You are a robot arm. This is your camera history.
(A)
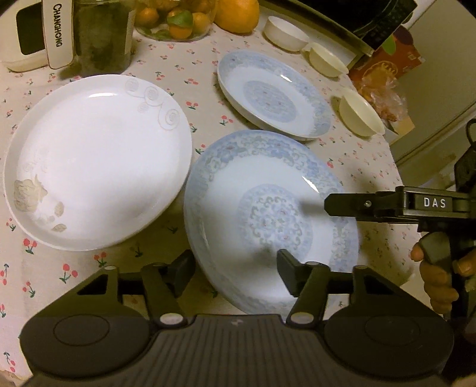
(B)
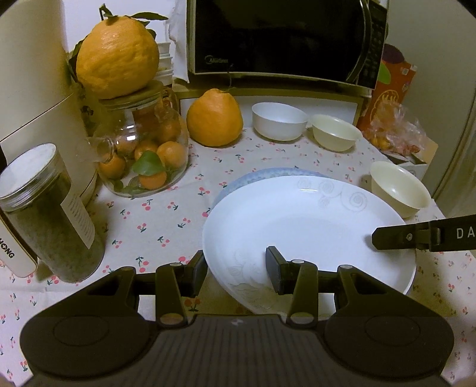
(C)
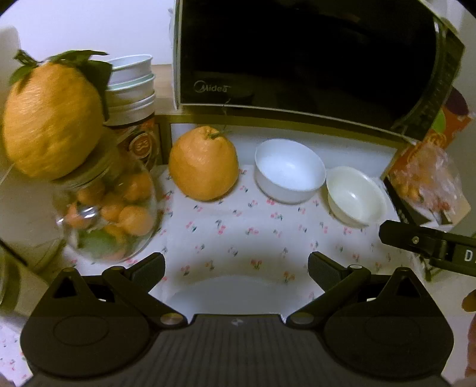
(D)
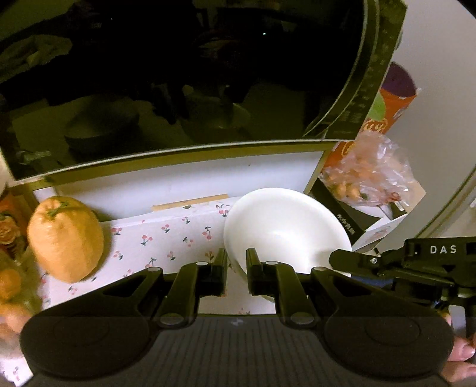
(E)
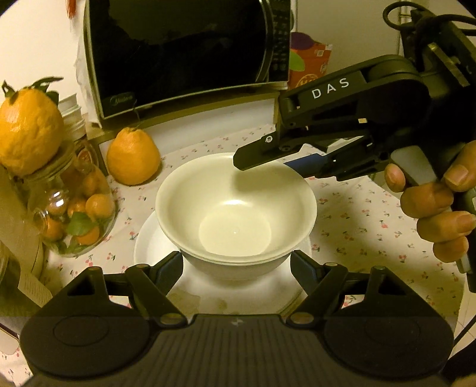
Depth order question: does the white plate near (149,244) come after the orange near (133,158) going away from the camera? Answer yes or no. No.
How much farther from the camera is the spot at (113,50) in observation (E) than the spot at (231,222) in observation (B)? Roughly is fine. 3 inches.
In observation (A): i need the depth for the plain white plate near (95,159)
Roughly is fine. 6 inches.
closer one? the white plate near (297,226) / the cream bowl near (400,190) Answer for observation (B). The white plate.
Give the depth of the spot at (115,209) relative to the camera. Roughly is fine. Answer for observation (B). 10 inches.
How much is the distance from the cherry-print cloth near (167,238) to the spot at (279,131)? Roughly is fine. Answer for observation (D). 7 inches.
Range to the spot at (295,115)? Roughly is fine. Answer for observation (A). 11 inches.
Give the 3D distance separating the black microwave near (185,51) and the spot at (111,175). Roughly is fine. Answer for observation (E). 10 inches.
